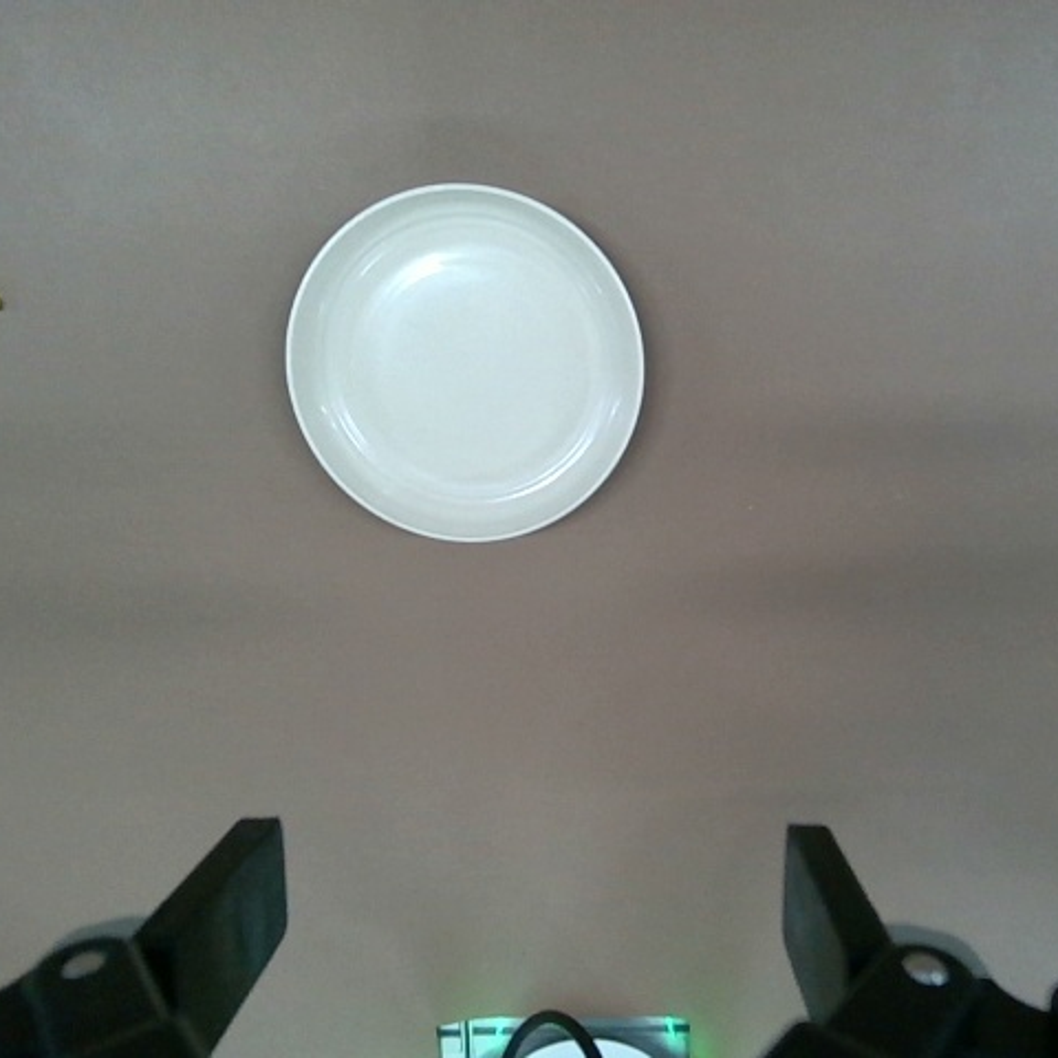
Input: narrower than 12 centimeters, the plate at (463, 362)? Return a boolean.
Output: false
